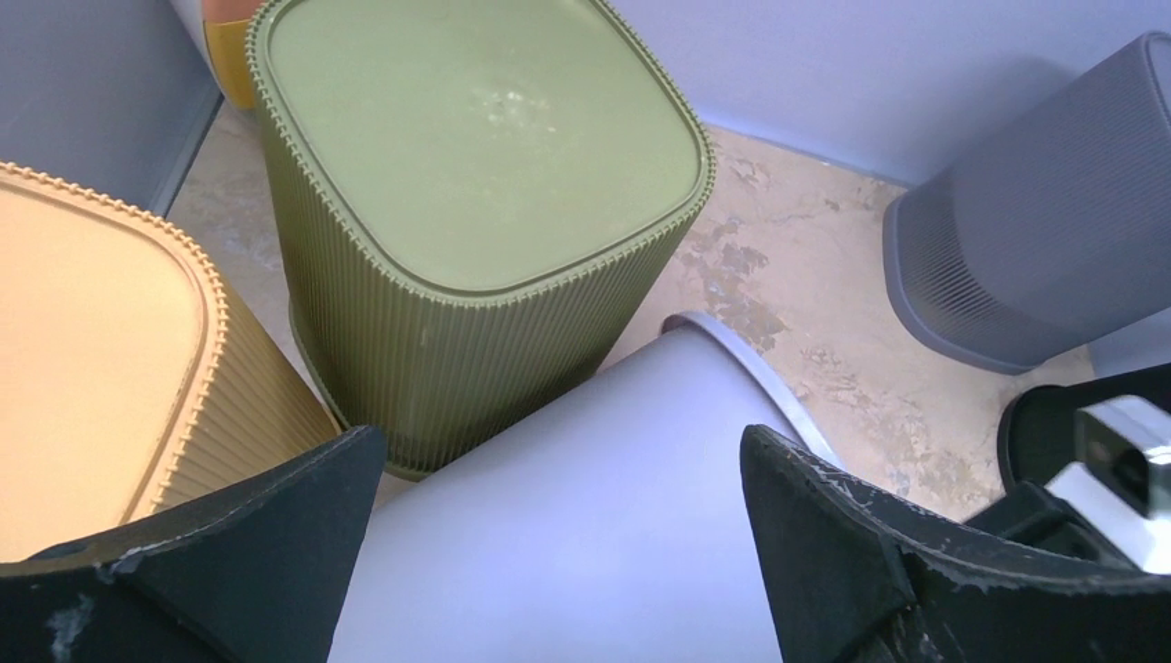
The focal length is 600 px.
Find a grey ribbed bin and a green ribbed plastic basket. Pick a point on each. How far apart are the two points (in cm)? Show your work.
Grey ribbed bin: pixel (1026, 242), depth ≈ 59.9 cm
Green ribbed plastic basket: pixel (489, 152), depth ≈ 28.0 cm
Difference across the image ≈ 49.0 cm
Depth difference = 59.9 − 28.0 = 31.9 cm
Distance = √(difference across the image² + depth difference²) = √(49.0² + 31.9²) = 58.5 cm
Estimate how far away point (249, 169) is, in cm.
56.0
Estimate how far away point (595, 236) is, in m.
0.278
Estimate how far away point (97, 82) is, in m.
0.453
